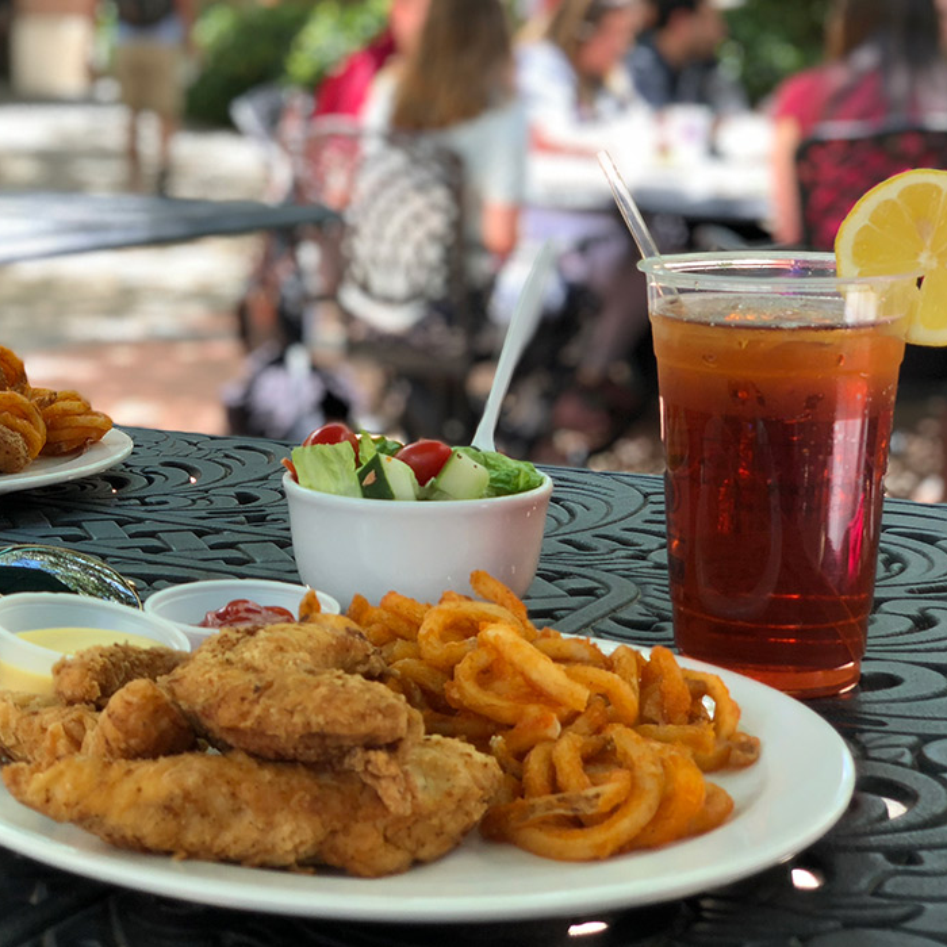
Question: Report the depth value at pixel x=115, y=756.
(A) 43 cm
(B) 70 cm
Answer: B

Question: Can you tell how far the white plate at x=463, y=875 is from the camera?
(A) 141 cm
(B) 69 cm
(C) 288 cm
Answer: B

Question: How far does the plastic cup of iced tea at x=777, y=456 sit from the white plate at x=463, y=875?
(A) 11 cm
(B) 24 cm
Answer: B

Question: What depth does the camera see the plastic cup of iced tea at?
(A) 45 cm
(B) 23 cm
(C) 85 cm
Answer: C

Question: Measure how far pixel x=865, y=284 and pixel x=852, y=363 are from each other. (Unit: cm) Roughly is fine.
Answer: 3 cm

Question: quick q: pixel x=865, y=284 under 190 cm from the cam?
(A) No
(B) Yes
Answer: B

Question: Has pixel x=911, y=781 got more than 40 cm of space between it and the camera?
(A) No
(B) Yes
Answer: B

